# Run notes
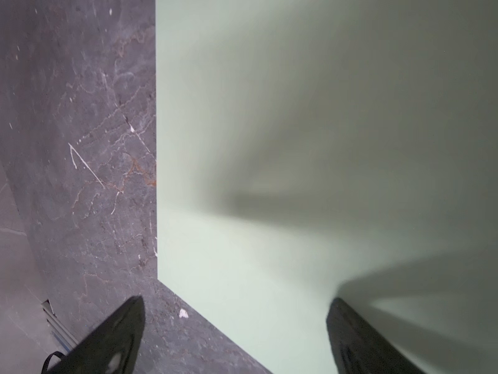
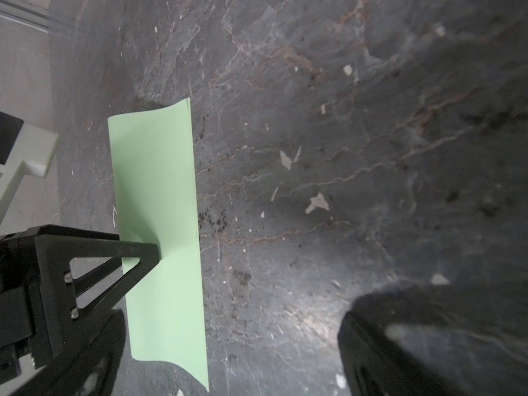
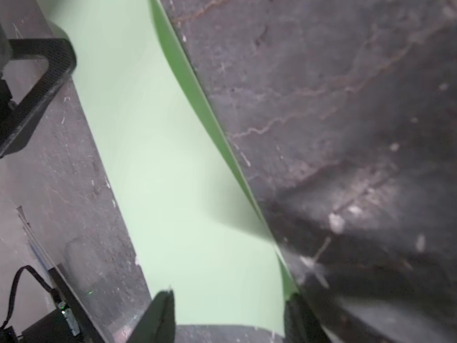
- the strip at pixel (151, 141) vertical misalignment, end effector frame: 0.023 m up.
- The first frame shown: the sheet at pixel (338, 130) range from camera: 0.081 m.
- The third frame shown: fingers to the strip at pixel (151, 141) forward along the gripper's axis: 0.058 m.
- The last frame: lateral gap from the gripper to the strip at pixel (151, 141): 0.034 m left.
